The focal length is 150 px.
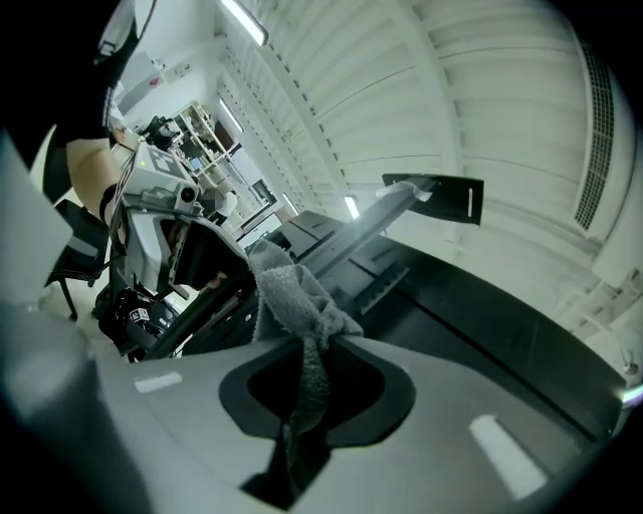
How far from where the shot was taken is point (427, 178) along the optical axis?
0.257 m

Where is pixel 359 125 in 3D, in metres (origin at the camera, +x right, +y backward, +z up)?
(0.418, -1.360, 1.455)

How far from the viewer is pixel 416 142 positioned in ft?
3.359

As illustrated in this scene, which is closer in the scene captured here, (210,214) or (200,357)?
(200,357)

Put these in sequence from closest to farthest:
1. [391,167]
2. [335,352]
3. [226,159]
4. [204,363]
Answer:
[204,363] < [335,352] < [391,167] < [226,159]

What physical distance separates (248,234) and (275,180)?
3122 mm

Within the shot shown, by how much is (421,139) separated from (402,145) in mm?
218

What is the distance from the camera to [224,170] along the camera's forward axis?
3.866 m

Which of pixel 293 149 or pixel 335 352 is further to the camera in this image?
pixel 293 149

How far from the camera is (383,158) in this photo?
145.6 centimetres

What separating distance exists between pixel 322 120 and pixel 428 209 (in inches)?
88.44

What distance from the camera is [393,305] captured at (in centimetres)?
22.1

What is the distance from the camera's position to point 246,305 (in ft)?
0.796

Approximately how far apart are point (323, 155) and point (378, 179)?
936 millimetres

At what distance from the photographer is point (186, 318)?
24.7 cm

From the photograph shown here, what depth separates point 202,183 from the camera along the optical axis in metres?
3.557

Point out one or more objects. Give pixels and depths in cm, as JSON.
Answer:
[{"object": "cloth", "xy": [296, 300], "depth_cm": 9.6}]

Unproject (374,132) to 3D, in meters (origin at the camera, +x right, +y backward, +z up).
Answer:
(0.553, -1.287, 1.310)
